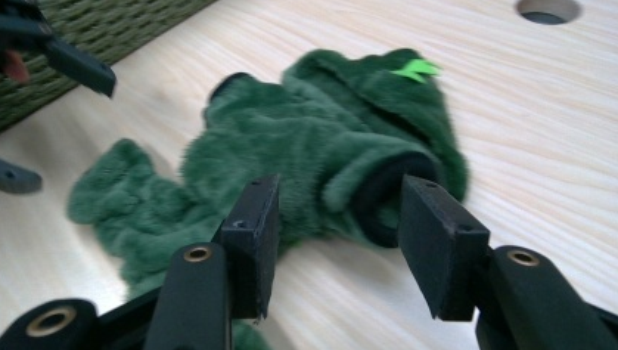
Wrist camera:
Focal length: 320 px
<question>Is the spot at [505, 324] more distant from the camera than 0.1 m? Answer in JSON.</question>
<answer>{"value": false}</answer>
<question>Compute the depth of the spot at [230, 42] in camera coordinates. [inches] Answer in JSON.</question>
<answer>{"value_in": 12.5}</answer>
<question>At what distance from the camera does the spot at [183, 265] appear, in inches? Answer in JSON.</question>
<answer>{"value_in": 2.5}</answer>
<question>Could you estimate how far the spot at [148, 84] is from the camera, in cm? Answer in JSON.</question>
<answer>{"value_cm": 30.0}</answer>
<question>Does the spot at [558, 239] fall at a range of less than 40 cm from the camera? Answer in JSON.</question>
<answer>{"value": true}</answer>
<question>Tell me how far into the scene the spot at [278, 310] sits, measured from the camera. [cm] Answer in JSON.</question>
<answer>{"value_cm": 17.2}</answer>
